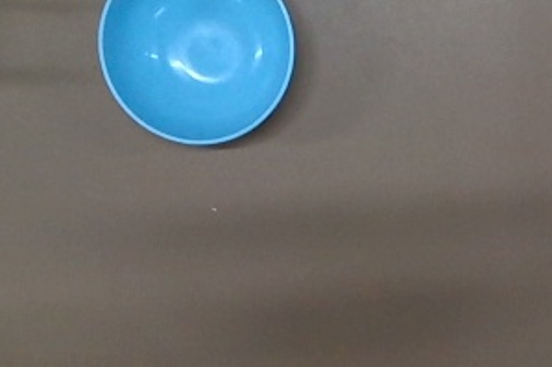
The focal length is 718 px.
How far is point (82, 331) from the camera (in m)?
0.582
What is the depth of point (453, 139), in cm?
55.8
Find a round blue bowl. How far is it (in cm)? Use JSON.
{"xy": [196, 43], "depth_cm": 53.5}
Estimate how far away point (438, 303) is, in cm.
58.1
